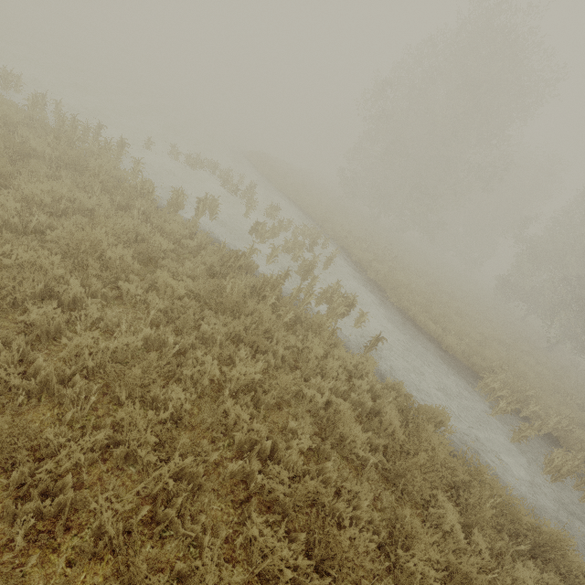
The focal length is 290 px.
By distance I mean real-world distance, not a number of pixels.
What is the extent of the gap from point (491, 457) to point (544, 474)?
1928 millimetres

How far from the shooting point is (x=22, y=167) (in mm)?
6164

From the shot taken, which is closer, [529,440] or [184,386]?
[184,386]

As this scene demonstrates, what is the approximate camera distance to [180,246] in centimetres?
739

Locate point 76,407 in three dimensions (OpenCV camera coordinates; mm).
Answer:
(-2444, 1297, 3307)

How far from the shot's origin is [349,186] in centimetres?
3077

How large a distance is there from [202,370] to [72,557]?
2.14 m

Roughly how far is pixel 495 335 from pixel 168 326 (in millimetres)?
17164

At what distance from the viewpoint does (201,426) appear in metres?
3.86

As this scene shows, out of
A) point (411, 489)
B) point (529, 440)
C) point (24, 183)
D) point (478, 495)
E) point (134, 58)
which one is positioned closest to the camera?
point (411, 489)

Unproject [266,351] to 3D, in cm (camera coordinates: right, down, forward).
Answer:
(-50, 113, 563)

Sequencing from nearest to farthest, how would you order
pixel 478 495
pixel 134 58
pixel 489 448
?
pixel 478 495
pixel 489 448
pixel 134 58

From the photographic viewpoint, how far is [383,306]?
1202 cm

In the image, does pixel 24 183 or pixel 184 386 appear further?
pixel 24 183

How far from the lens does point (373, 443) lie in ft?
16.2

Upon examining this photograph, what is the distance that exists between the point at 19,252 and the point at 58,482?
3.03 metres

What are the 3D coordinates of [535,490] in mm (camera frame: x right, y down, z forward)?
(5672, 4625, 6836)

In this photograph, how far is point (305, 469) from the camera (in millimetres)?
3998

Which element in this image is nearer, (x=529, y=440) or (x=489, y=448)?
(x=489, y=448)

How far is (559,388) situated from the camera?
43.4ft

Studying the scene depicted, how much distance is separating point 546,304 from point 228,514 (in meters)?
27.7
